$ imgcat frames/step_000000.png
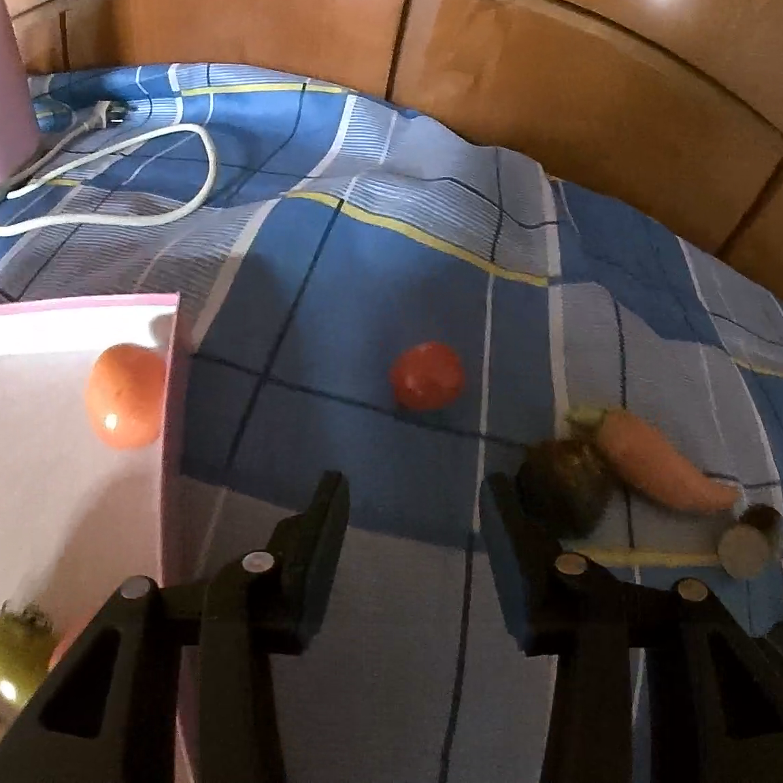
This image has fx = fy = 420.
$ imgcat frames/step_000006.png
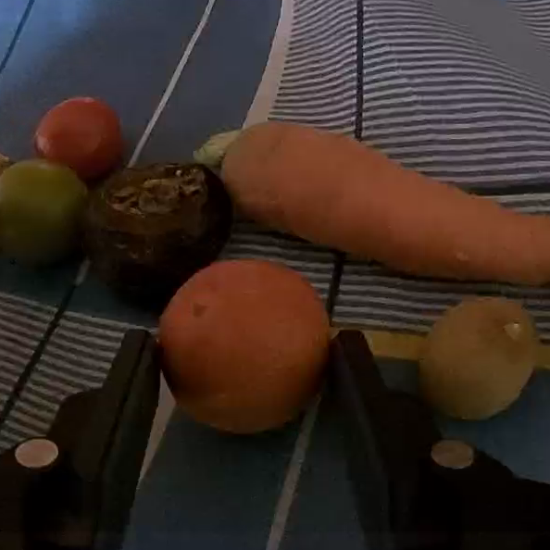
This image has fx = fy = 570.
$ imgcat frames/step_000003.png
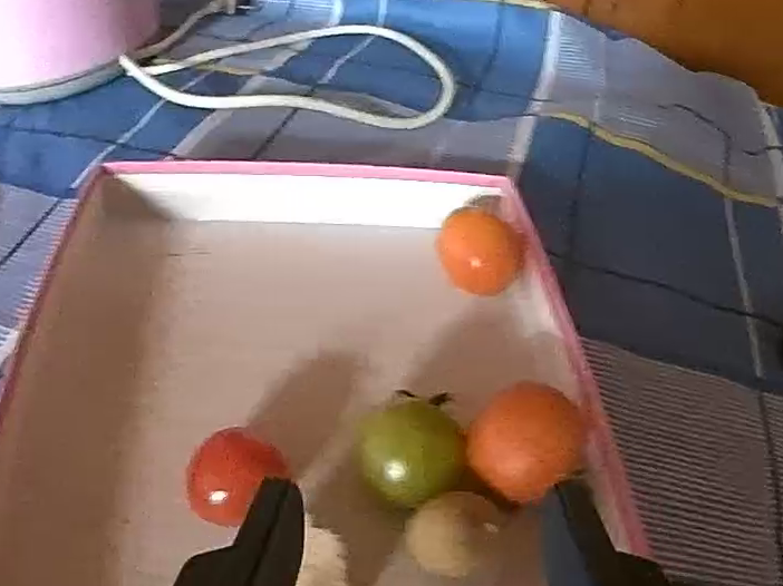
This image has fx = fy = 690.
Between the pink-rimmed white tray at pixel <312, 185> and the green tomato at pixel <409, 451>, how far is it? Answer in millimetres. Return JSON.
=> {"answer_mm": 141}
